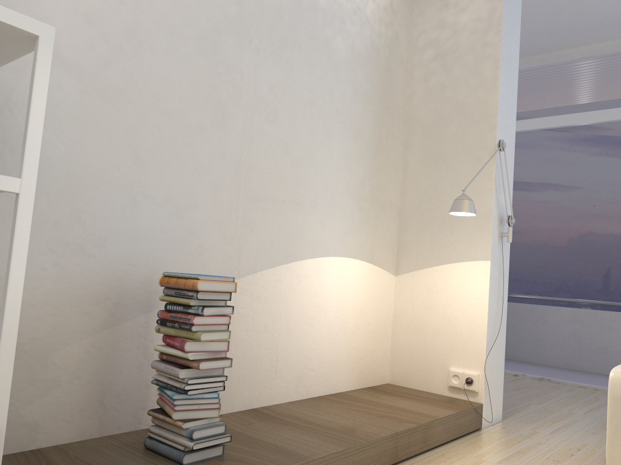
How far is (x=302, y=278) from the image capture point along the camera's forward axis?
3.17m

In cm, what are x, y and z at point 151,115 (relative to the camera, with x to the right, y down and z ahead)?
(-70, -52, 238)

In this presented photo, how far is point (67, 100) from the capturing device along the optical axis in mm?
2087

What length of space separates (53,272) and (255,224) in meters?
1.08

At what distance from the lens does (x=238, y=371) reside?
279 cm

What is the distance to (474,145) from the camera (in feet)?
12.2

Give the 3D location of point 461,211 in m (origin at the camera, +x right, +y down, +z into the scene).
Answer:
(0.84, -0.12, 3.00)

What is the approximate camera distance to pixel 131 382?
7.58 ft

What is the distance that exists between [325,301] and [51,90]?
6.40 ft

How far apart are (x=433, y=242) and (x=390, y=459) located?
5.49ft

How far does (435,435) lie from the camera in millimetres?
2953

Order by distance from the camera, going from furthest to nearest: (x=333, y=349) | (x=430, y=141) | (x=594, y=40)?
(x=594, y=40) → (x=430, y=141) → (x=333, y=349)

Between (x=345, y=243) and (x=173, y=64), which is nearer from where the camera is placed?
(x=173, y=64)

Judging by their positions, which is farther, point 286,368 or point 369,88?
point 369,88

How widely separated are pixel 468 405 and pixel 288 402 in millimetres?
1156

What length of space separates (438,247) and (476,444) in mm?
1313

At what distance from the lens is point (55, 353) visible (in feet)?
6.76

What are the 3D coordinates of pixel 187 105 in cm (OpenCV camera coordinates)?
(-58, -60, 252)

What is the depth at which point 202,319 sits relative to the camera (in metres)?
2.06

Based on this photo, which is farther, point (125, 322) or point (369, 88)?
point (369, 88)

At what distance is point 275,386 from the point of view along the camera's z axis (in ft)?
9.84

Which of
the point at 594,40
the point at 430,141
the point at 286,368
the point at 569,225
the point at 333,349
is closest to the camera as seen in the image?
the point at 286,368

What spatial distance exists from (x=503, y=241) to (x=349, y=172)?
3.90 feet
